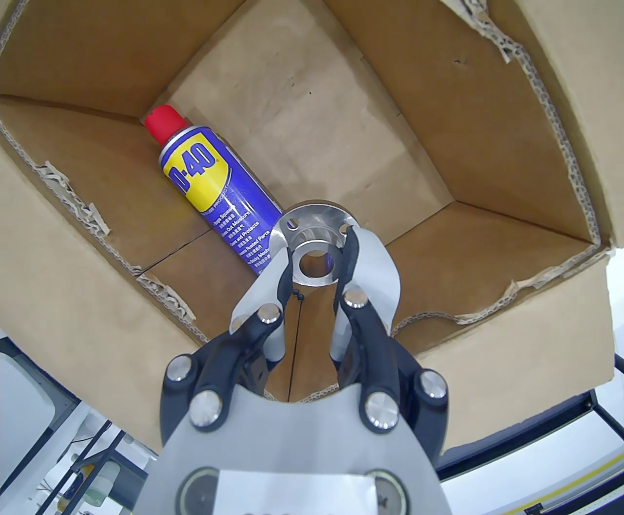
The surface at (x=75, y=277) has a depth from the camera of 13.9 cm.
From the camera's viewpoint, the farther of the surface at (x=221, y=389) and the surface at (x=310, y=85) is the surface at (x=310, y=85).
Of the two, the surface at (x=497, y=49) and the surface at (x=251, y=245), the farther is the surface at (x=251, y=245).
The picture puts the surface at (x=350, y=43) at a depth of 20.7 cm.
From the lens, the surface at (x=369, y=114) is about 22.7 cm away.
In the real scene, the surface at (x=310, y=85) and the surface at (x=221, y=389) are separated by 25.8 cm, point to point.
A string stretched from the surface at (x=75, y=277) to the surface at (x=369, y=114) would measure 27.3 cm.
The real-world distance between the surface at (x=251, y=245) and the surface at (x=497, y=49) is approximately 20.6 cm.
